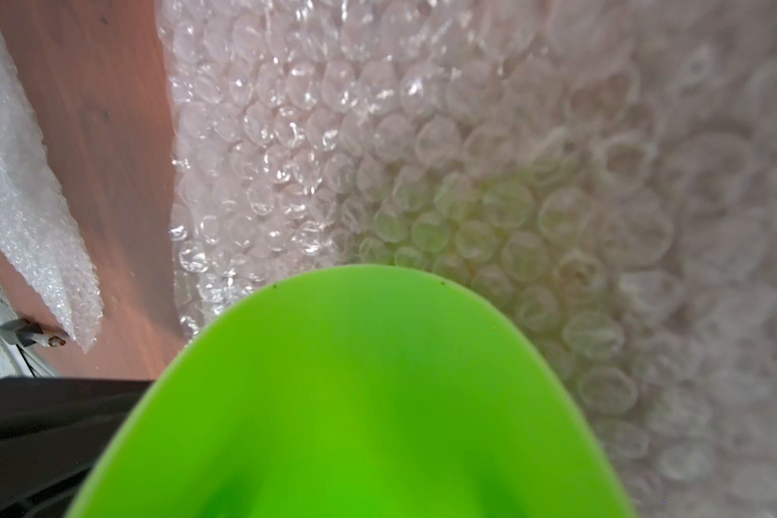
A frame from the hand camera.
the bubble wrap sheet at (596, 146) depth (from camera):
62 mm
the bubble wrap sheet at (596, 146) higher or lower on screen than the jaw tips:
higher
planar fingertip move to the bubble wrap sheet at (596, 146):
right: 41 mm, up: 80 mm
